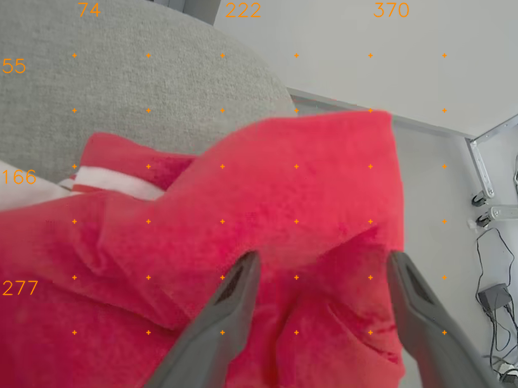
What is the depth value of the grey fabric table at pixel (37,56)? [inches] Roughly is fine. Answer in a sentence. The depth is 9 inches.
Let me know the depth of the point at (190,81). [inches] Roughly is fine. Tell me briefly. Looks like 11 inches.
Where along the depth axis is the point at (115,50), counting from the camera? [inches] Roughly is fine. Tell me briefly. About 10 inches from the camera.
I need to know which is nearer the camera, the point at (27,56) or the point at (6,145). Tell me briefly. Closer: the point at (6,145)
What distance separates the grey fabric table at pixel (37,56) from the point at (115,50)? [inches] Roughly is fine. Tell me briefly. Best guess: 2 inches.
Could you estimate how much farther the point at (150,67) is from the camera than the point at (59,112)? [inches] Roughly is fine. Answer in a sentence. The point at (150,67) is 2 inches farther back.
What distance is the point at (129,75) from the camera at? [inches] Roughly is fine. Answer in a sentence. It's roughly 10 inches from the lens.
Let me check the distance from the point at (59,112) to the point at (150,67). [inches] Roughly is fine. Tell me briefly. Roughly 3 inches.
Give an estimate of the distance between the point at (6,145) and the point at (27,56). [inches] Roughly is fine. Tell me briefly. Estimated: 3 inches.
